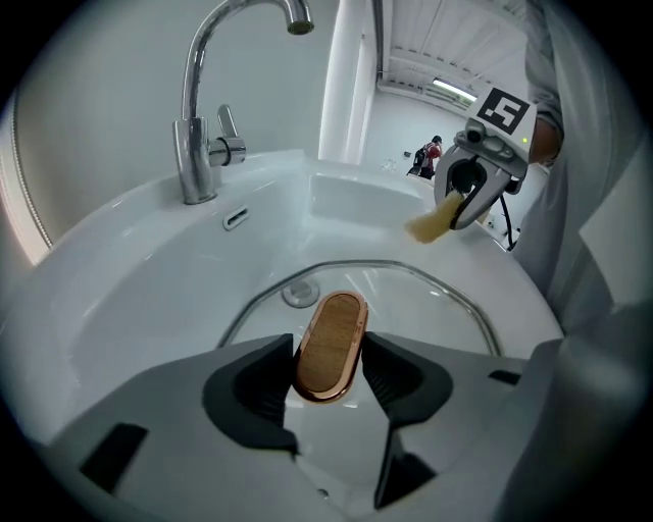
Looking through the camera, the drain at (298, 295) is about 0.25 meters away.
Straight-line distance, the spot at pixel (399, 281) to the drain at (298, 295): 0.20 meters.
Seen from the camera, the spot at pixel (191, 250) lies at a depth of 0.13 meters.
